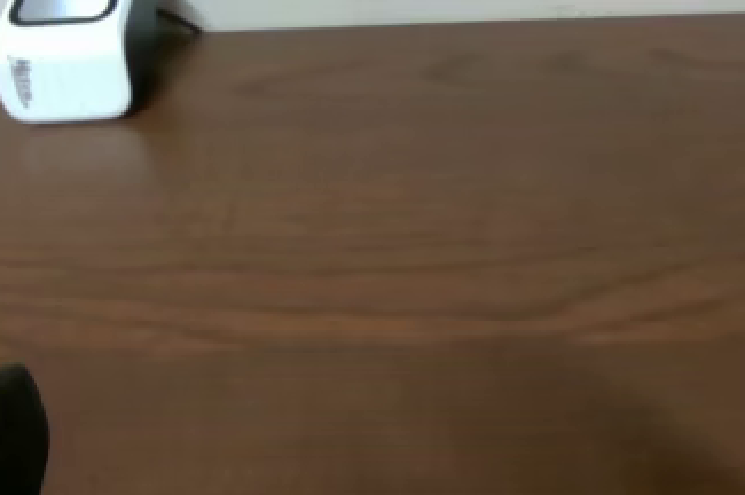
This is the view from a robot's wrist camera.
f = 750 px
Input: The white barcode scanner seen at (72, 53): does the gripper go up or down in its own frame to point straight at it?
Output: Down.
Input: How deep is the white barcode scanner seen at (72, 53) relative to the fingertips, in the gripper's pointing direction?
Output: 0.378 meters.
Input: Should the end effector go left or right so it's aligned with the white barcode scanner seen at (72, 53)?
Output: Left.
